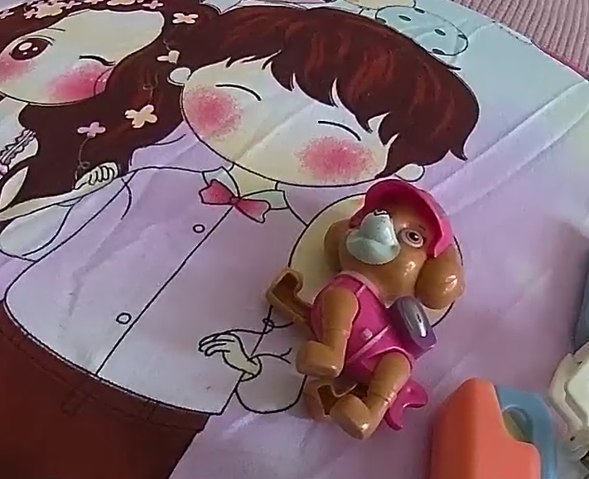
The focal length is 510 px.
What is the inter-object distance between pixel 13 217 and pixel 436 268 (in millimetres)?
146

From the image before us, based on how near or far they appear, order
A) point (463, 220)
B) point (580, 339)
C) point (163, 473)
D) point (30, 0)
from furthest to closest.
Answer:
point (30, 0), point (463, 220), point (580, 339), point (163, 473)

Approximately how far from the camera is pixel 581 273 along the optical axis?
19.0cm

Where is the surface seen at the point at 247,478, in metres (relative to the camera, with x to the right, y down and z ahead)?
(-0.013, 0.064, 0.126)

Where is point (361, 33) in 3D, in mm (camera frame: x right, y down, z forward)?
(37, -114, 263)

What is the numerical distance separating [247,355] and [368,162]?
96 mm

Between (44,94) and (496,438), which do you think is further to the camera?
(44,94)

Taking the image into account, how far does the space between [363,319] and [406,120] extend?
117 millimetres

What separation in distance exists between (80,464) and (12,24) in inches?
9.35

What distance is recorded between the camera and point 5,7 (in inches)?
9.67

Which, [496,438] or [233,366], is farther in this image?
[233,366]

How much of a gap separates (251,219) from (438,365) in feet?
0.268

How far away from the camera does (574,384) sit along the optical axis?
13.7 cm

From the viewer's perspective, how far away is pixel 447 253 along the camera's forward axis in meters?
0.151

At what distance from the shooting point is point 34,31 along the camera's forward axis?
0.231m

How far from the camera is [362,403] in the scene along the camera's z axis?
0.125 meters

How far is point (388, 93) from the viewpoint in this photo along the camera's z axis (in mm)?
232

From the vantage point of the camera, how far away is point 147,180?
185 millimetres

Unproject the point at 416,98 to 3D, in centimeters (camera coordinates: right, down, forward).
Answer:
(5.8, -6.9, 23.4)

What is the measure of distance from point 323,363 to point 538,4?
0.425 m

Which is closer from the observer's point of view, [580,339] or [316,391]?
[316,391]

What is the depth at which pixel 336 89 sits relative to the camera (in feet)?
0.744

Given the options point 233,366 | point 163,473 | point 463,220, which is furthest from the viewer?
point 463,220
